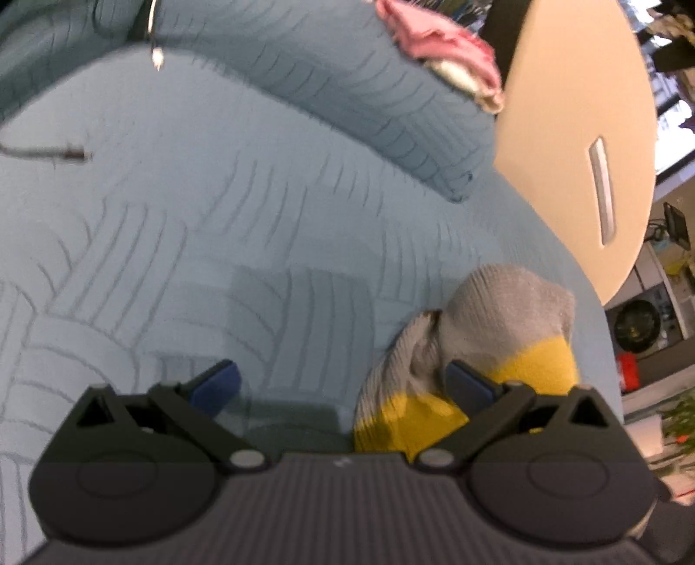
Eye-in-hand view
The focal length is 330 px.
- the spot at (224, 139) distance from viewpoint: 0.242 m
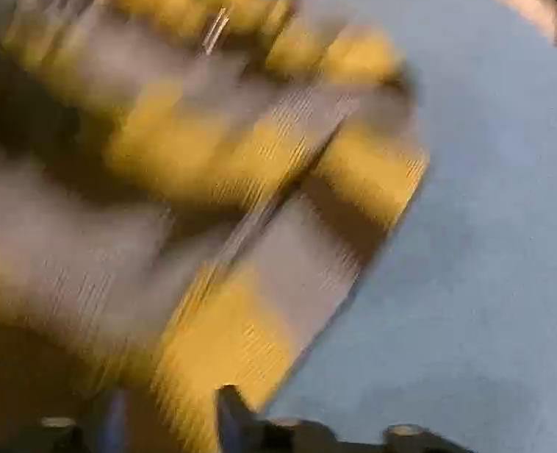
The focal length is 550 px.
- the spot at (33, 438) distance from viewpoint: 0.081 m
